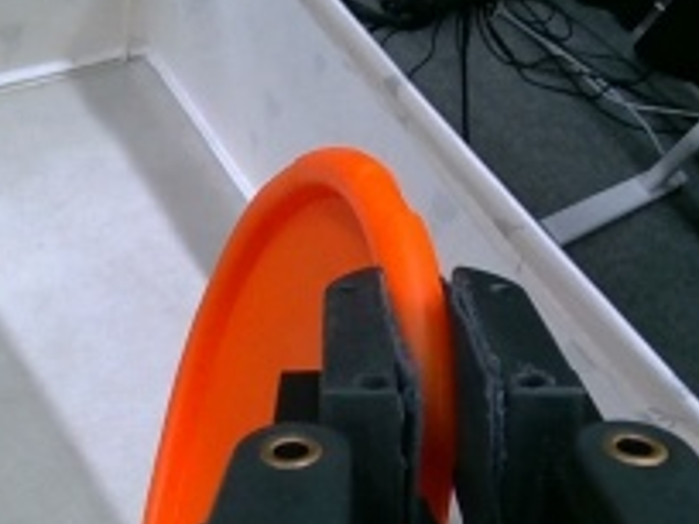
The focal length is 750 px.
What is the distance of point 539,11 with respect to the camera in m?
2.044

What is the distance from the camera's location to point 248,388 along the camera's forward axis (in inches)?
8.68

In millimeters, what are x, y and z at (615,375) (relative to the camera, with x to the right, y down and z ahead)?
(124, 53, 344)

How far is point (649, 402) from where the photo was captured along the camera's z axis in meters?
0.335

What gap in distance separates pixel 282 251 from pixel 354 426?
0.445ft

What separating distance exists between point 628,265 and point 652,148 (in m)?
0.407

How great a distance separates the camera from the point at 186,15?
0.514 metres

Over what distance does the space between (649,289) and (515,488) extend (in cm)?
167.0

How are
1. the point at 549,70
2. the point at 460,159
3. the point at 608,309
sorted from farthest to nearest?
the point at 549,70, the point at 460,159, the point at 608,309

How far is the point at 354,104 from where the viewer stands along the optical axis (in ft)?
1.368

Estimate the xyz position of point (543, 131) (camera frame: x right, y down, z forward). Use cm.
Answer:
(46.6, -31.3, 179.2)

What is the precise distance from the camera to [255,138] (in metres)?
0.507

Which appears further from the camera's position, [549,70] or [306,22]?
[549,70]

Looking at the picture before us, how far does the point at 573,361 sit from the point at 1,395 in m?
0.306

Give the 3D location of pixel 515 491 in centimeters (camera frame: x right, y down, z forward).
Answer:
(1.8, 2.5, 7.9)

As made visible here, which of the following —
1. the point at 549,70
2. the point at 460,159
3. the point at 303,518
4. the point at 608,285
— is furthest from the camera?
the point at 549,70

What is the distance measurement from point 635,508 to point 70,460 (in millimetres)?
393

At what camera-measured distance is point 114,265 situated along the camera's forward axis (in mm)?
470

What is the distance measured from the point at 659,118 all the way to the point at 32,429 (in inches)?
74.59

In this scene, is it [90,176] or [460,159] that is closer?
[460,159]

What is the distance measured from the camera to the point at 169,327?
460 millimetres

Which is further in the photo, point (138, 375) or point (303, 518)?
point (138, 375)

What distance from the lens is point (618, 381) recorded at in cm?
34.5
